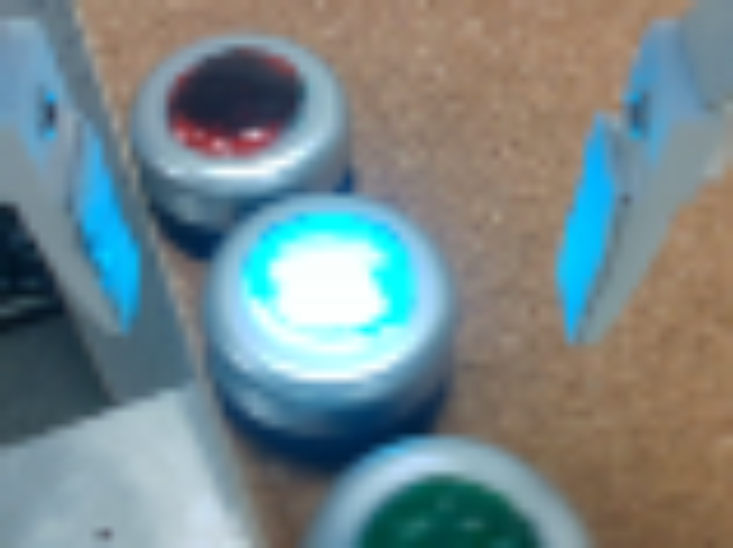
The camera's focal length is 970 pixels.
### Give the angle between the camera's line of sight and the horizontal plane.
54 deg

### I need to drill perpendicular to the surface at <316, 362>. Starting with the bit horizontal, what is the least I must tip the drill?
66 deg

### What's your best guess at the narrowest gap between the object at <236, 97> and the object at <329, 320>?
2.3 cm

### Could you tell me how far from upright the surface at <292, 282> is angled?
87 deg

